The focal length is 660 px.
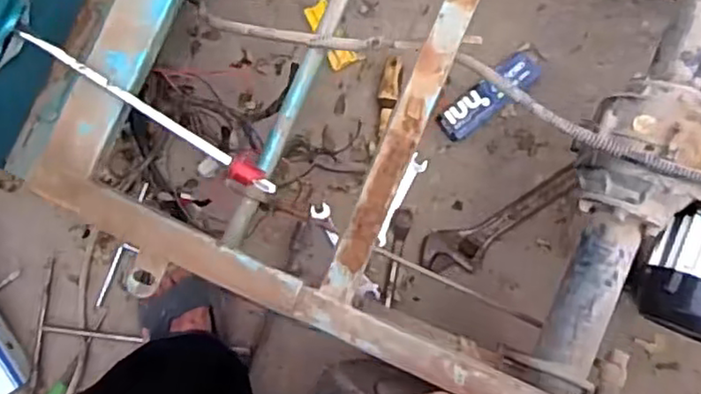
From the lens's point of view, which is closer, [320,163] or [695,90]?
[695,90]

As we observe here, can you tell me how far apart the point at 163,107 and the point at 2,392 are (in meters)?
0.44

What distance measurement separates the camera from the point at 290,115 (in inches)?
26.45

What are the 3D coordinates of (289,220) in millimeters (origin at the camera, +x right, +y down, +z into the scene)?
(-89, 32, 916)

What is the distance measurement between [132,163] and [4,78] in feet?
1.15

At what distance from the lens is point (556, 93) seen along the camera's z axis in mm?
951

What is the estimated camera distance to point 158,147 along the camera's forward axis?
3.020 feet

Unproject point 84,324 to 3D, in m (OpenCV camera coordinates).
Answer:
(-0.375, 0.178, 0.908)

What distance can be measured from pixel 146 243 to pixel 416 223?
0.44 meters

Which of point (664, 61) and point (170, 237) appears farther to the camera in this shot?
point (664, 61)

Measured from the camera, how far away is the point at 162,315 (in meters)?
0.84

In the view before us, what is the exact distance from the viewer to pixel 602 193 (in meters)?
0.70

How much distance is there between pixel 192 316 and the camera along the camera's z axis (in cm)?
84.1

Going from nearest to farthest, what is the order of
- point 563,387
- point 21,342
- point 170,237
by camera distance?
1. point 170,237
2. point 563,387
3. point 21,342

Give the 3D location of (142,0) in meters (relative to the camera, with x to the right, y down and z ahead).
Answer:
(-0.194, -0.183, 0.591)

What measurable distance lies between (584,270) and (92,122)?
50.5cm

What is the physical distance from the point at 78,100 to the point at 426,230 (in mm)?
513

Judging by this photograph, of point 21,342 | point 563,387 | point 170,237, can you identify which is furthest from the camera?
point 21,342

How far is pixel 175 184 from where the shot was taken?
922 mm

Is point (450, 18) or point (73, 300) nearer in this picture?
point (450, 18)

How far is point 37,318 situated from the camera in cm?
90.2

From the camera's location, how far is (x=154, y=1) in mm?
593

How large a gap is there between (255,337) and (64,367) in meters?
0.27
